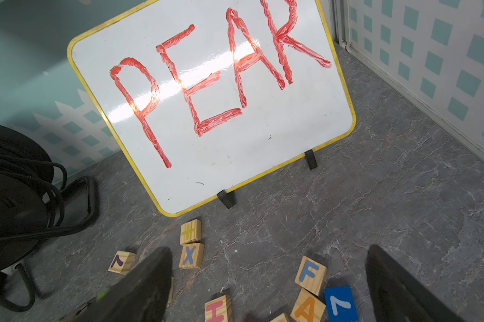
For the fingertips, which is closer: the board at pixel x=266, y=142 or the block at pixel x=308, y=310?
block

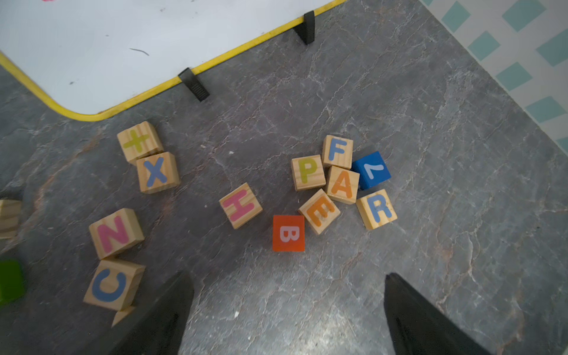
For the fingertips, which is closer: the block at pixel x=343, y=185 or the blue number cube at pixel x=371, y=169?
block

